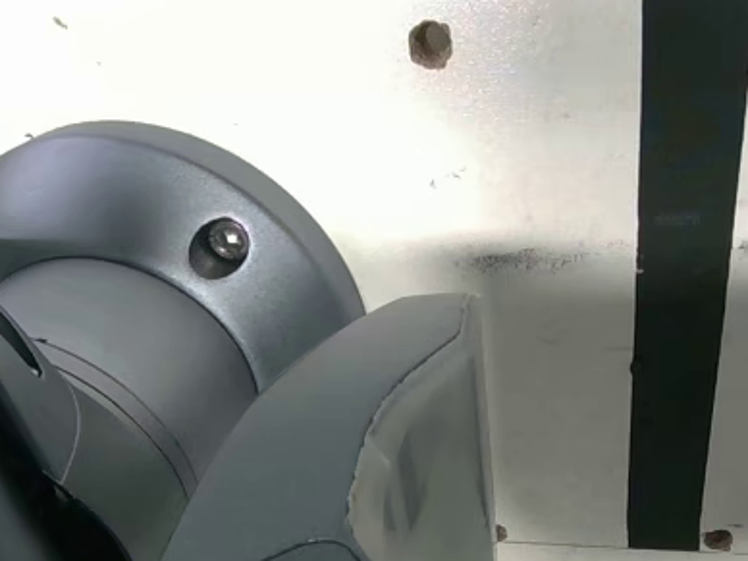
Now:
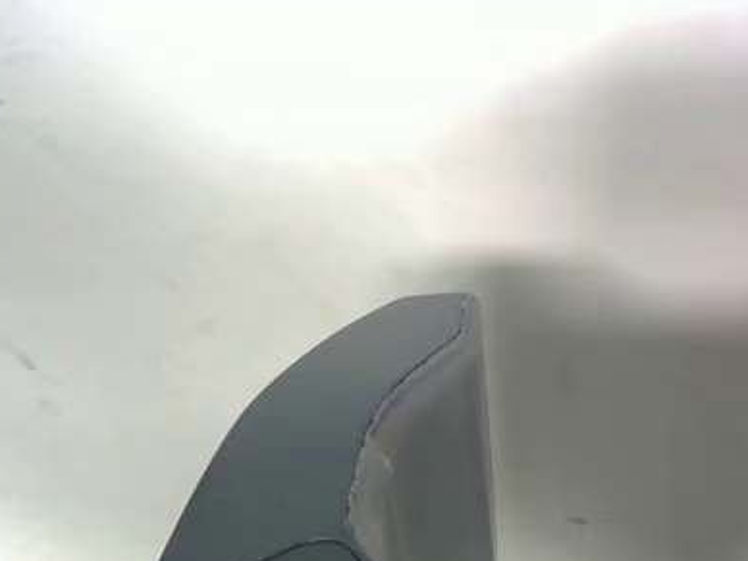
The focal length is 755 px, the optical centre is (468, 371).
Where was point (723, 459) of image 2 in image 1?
out of view
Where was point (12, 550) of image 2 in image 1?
out of view
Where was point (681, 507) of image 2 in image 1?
out of view
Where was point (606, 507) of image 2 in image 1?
out of view
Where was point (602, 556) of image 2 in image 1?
out of view
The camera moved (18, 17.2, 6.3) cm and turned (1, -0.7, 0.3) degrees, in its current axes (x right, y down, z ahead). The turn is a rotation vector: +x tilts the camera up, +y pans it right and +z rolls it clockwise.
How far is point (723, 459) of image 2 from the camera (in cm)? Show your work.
Same point in image 1: out of view, so can't triangulate
Estimated depth ~ 21.1 cm
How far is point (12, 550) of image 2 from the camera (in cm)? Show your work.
Same point in image 1: out of view, so can't triangulate
Estimated depth ~ 28.8 cm
